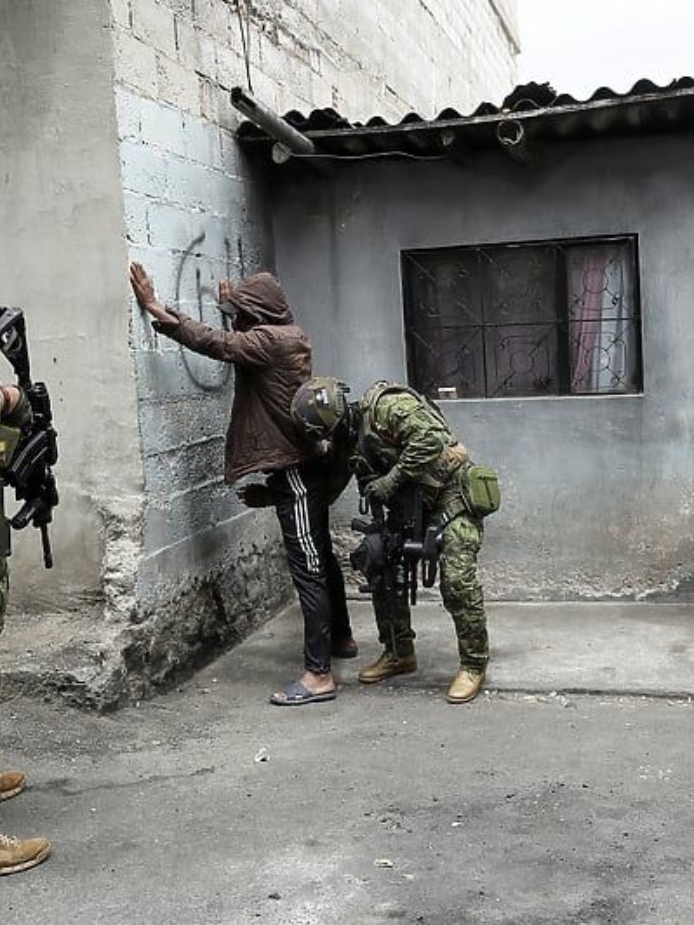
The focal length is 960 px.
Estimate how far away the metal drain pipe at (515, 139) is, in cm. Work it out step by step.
Edge pixels: (509, 119), (520, 165)
Actual size ≈ 25.2 cm
Apparent size = √((520 − 509)² + (165 − 119)²) = 47 px
Depth = focal length × actual size / apparent size = 960 × 25.2 / 47 = 514.7 cm
